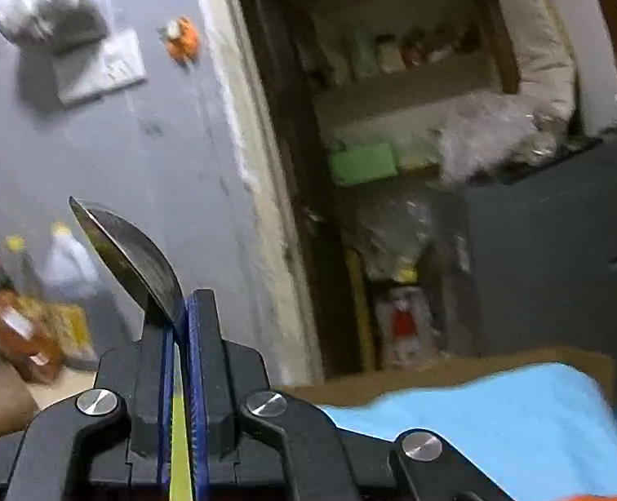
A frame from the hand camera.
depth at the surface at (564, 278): 1079 mm
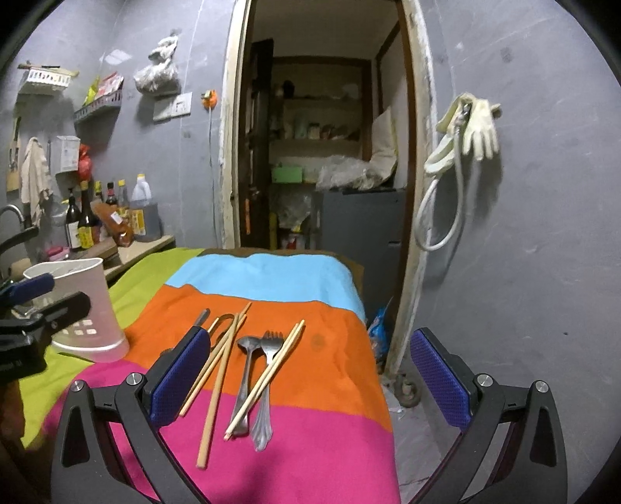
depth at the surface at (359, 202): 1149 mm
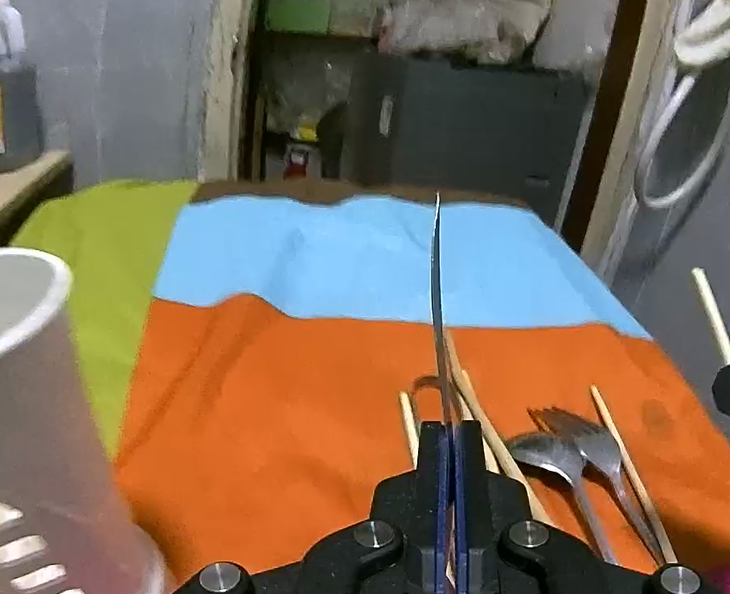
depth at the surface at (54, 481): 93 mm
